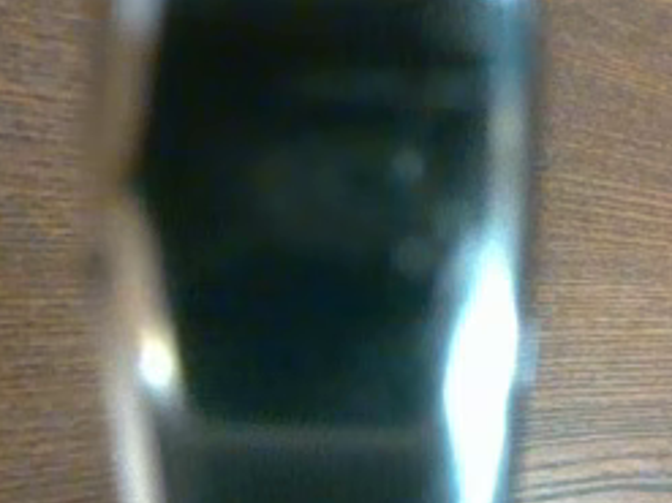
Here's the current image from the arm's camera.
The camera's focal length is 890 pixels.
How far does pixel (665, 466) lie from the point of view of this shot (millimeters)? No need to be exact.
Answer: around 258 millimeters
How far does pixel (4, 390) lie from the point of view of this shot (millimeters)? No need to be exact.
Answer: around 162 millimeters
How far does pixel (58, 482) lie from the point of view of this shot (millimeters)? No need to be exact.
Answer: around 166 millimeters
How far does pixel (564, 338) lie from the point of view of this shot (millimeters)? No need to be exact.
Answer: around 236 millimeters
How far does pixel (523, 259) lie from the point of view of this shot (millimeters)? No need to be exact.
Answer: around 228 millimeters
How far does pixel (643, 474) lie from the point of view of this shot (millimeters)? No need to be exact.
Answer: around 253 millimeters
